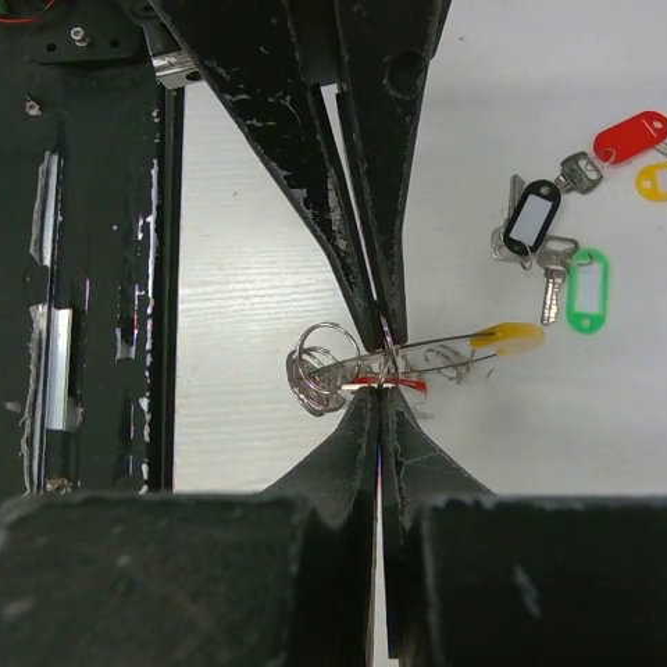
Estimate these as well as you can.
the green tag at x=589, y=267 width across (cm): 2.1
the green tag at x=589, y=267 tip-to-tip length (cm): 4.8
